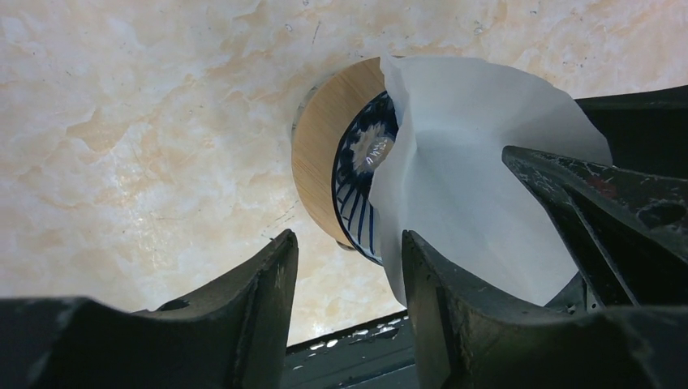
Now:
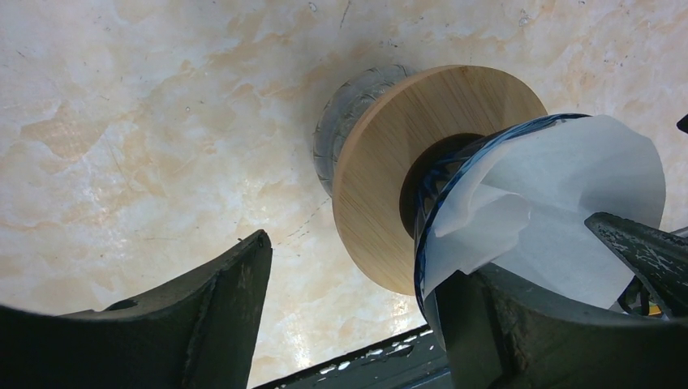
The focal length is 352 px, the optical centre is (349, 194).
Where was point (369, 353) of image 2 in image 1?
[355, 333]
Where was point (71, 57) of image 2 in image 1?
[103, 74]
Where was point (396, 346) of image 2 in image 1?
[381, 328]
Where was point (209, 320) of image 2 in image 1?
on the gripper
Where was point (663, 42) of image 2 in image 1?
[622, 44]
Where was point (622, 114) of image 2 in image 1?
hidden
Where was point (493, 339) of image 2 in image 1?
on the gripper
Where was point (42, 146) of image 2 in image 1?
[81, 142]
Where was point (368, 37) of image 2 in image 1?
[337, 50]
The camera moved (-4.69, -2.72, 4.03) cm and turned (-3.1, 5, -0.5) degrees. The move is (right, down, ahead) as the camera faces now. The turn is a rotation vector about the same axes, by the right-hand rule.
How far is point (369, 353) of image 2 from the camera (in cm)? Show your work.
Same point in image 1: (355, 333)
Lens distortion: small
Corrected for the turn = (355, 333) rotated by (3.1, -5, 0.5) degrees = (323, 312)
Parallax in x = 323 - 369 = -46 px
Pixels from centre = 323 - 349 = -26 px
Depth = (focal length * move right - pixels from centre * move ahead) / parallax = (352 * (-4.69) - (-26) * 4.03) / (-46) = (-1650.88 - (-104.78)) / (-46) = -1546.1 / (-46) = 33.6 cm
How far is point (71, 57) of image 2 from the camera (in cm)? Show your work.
Same point in image 1: (103, 74)
Lens distortion: small
Corrected for the turn = (103, 74) rotated by (3.1, -5, 0.5) degrees = (49, 40)
Parallax in x = 49 - 71 = -22 px
Pixels from centre = 49 - 349 = -300 px
Depth = (focal length * move right - pixels from centre * move ahead) / parallax = (352 * (-4.69) - (-300) * 4.03) / (-22) = (-1650.88 - (-1209)) / (-22) = -441.88 / (-22) = 20.1 cm
